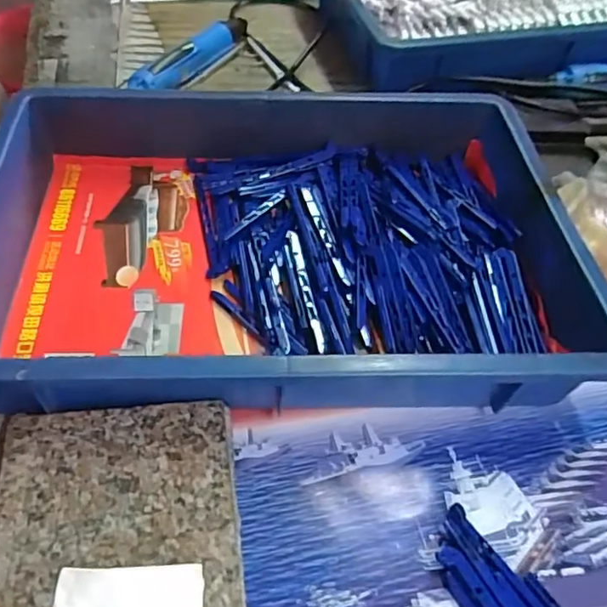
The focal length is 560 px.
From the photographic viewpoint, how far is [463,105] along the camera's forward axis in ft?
1.69

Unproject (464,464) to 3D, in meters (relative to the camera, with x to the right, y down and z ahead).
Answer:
(0.105, 0.106, 0.376)

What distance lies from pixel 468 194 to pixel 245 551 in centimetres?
36.8

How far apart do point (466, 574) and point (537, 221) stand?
264 millimetres

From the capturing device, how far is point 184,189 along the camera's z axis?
511 mm

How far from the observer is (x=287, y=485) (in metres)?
0.35

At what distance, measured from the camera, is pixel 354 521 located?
0.34 m

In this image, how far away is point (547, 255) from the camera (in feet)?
1.42

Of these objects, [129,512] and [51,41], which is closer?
[129,512]

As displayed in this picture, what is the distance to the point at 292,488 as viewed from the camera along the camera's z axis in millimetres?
352

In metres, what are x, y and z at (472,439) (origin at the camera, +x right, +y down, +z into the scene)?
(0.113, 0.092, 0.386)

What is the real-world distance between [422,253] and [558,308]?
0.338 ft

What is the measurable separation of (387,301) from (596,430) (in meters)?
0.17

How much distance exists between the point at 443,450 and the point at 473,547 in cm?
6.3

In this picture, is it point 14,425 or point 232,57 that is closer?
point 14,425

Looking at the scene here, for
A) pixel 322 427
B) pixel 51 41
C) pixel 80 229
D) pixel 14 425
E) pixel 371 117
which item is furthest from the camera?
pixel 51 41

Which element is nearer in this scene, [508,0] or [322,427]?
[322,427]

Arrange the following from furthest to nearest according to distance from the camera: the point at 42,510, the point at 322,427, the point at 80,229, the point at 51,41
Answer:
1. the point at 51,41
2. the point at 80,229
3. the point at 322,427
4. the point at 42,510

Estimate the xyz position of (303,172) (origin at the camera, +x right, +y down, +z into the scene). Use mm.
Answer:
(-2, -119, 508)

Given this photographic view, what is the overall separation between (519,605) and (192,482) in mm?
194

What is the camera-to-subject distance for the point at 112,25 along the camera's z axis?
2.305 ft

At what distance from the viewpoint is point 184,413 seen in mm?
349

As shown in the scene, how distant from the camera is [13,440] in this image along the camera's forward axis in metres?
0.33
